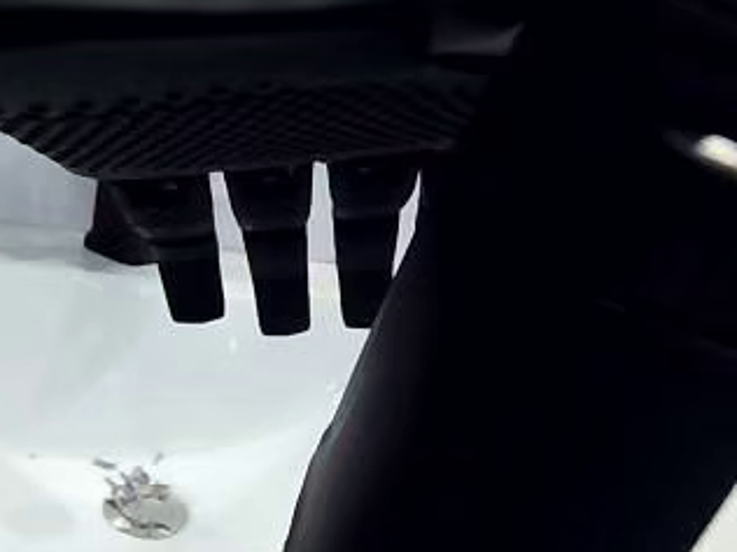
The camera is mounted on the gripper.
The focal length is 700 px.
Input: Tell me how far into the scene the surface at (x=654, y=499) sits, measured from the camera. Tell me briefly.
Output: It's 59 millimeters away.
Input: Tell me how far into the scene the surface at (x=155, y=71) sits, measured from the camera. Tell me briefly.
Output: It's 64 millimeters away.
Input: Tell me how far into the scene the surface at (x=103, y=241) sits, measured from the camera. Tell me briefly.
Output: It's 559 millimeters away.
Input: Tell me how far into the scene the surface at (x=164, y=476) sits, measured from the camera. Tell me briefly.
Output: It's 462 millimeters away.
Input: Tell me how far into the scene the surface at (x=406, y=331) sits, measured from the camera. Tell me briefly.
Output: It's 63 millimeters away.
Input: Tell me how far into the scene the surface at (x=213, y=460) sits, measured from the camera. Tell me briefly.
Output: It's 491 millimeters away.
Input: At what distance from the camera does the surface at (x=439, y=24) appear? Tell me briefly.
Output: I'd say 59 millimeters.
